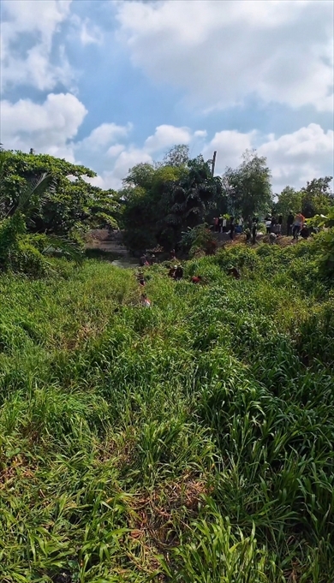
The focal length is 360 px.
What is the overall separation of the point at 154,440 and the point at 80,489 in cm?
63

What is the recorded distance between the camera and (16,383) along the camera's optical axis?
12.2ft

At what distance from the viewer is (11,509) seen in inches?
92.7

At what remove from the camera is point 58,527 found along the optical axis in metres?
2.22

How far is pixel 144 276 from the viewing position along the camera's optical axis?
414 inches

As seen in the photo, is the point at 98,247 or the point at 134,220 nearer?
the point at 134,220

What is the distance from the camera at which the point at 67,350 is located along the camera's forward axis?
4.61m

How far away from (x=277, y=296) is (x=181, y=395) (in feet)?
11.8

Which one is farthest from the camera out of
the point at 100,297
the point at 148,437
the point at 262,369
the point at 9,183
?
the point at 9,183

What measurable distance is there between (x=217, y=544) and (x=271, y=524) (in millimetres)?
449

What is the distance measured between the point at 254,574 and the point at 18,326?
14.3 feet

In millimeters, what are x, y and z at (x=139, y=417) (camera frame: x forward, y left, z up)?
(3199, 247, -1116)

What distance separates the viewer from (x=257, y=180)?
54.3 ft

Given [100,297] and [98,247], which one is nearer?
[100,297]

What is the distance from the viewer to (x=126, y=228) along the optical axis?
1895 centimetres

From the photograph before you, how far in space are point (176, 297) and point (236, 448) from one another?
4.75 meters

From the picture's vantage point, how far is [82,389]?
12.7 feet

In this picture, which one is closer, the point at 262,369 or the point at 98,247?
the point at 262,369

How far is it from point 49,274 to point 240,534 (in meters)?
8.57

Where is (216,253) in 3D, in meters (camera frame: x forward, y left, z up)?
(13.46, -1.84, 1.41)

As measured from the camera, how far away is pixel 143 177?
66.4 feet

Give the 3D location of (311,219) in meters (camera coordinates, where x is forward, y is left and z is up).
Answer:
(4.78, -1.91, 0.95)

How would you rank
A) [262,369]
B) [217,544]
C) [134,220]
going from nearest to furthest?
[217,544]
[262,369]
[134,220]
